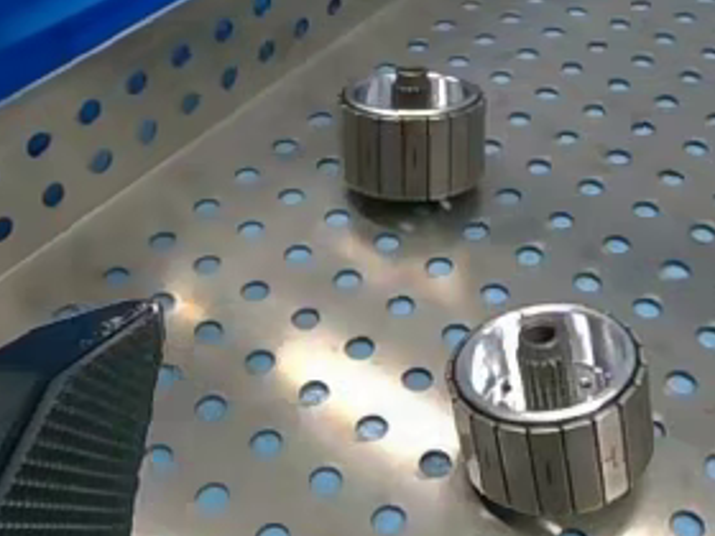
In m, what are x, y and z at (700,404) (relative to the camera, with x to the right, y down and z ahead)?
(0.071, 0.028, 0.210)

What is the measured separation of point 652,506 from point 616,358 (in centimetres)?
3.1

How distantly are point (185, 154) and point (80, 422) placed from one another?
0.20 m

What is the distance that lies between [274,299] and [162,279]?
0.03 m

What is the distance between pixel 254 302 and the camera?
0.778 ft

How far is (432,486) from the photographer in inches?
7.84

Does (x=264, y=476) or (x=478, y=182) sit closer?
(x=264, y=476)

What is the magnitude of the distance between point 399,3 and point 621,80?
7.9 cm

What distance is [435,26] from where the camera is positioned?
12.58 inches

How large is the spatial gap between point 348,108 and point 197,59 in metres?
0.05

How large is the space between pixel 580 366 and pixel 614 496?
0.079 ft

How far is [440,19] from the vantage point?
0.32 meters

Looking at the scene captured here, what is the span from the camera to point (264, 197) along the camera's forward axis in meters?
0.26

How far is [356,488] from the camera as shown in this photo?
200 millimetres

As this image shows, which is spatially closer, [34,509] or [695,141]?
[34,509]

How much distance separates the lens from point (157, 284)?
0.24 metres

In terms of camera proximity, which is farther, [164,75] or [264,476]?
[164,75]

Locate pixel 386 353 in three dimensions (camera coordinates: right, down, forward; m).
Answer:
(0.006, 0.019, 0.225)

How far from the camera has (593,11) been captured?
1.052 feet

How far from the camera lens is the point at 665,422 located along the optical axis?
0.21m

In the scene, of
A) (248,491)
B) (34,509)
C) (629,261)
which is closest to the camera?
(34,509)

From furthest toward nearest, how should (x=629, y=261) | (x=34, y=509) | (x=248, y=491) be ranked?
(x=629, y=261) > (x=248, y=491) > (x=34, y=509)

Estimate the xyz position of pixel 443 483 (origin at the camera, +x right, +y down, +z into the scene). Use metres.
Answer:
(0.017, 0.042, 0.200)
